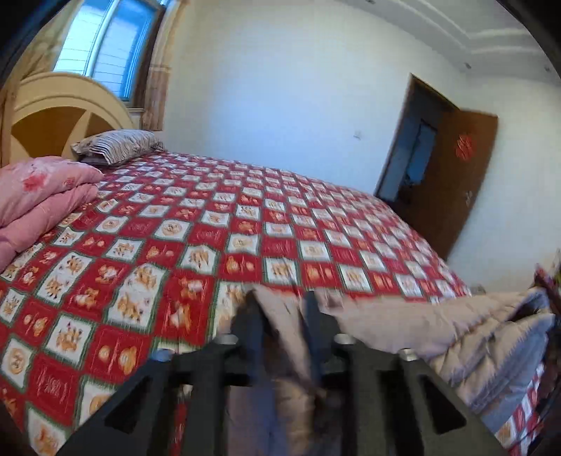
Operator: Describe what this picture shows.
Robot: A dark gripper is near a rumpled light-colored cloth over a bed in a bedroom with pale walls, a window and a brown door.
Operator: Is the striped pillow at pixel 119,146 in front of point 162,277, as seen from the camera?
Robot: No
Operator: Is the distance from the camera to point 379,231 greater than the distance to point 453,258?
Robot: No
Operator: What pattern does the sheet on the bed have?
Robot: Red and white checks with flowers
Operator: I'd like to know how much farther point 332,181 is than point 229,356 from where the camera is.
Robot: 219.0 cm
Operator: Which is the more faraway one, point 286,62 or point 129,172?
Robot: Point 286,62
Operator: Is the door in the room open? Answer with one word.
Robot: Yes
